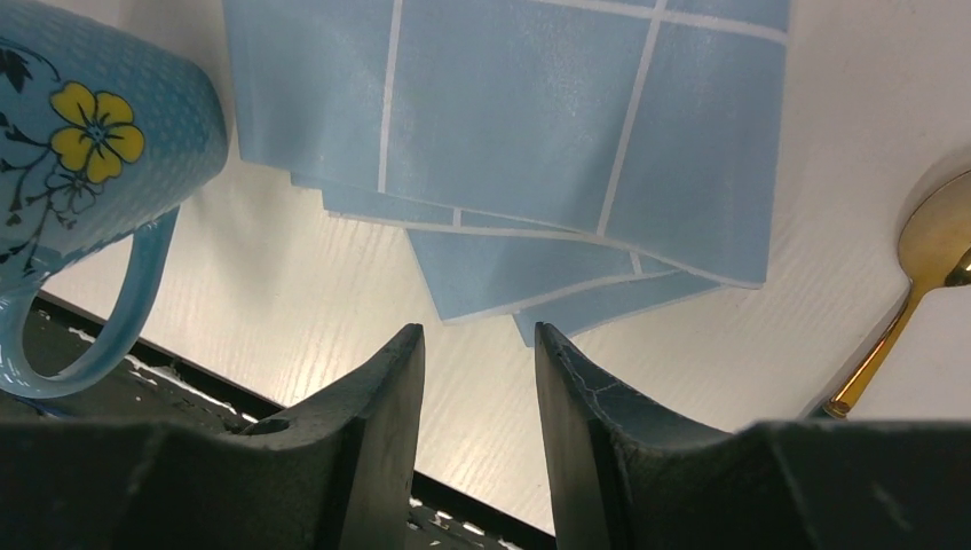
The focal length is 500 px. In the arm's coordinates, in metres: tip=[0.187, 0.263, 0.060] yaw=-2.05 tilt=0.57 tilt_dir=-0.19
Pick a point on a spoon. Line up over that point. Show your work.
Spoon: pixel (940, 235)
Where the gripper would land: (502, 274)
Gap right in the picture ≈ 0.142 m
Gap up in the picture ≈ 0.026 m
Picture right, in the arm's axes = (cos(yaw), sin(yaw)) = (cos(-2.05), sin(-2.05)) = (-0.461, -0.887)
Picture up, in the arm's axes = (-sin(yaw), cos(yaw)) = (0.887, -0.461)
Move = gap right · picture right + gap up · picture up = 0.142 · (-0.461, -0.887) + 0.026 · (0.887, -0.461) = (-0.042, -0.138) m
Target = tip + move = (0.187, 0.263) + (-0.042, -0.138) = (0.145, 0.125) m
Length of the move = √((-0.042)² + (-0.138)²) = 0.144 m
Lined up to begin with (within 0.02 m)? 0.144 ≥ 0.02, so no
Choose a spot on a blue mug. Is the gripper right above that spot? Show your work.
Blue mug: pixel (92, 127)
Where the gripper would land: (502, 274)
Gap right in the picture ≈ -0.098 m
Gap up in the picture ≈ 0.060 m
Picture right, in the arm's axes = (cos(yaw), sin(yaw)) = (cos(-2.05), sin(-2.05)) = (-0.461, -0.887)
Picture up, in the arm's axes = (-sin(yaw), cos(yaw)) = (0.887, -0.461)
Move = gap right · picture right + gap up · picture up = -0.098 · (-0.461, -0.887) + 0.060 · (0.887, -0.461) = (0.098, 0.059) m
Target = tip + move = (0.187, 0.263) + (0.098, 0.059) = (0.285, 0.322) m
Length of the move = √(0.098² + 0.059²) = 0.114 m
Lined up (within 0.02 m)? 0.114 ≥ 0.02, so no
